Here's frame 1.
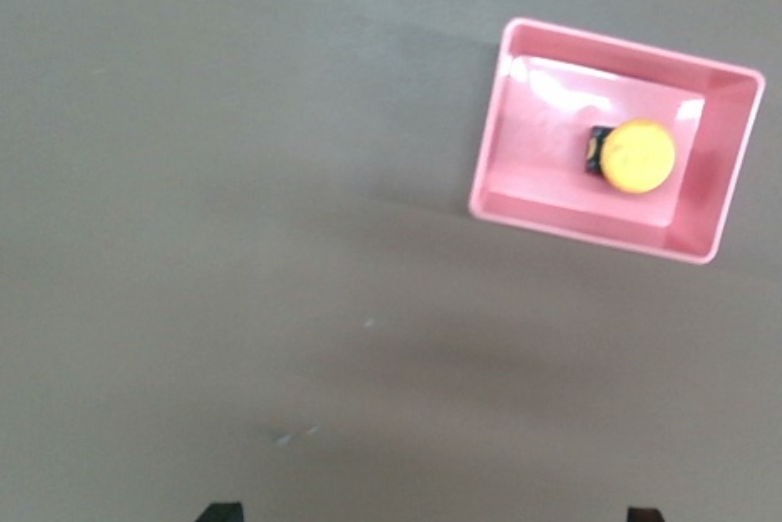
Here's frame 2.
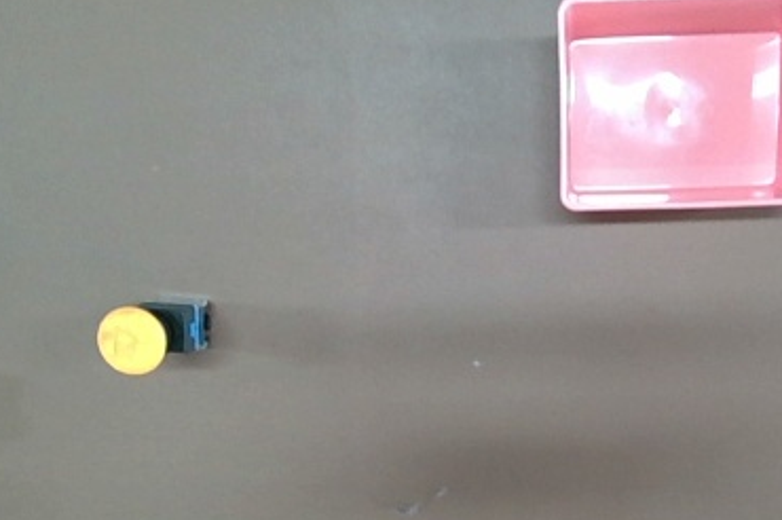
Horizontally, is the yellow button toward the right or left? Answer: Left
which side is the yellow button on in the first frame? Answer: Right
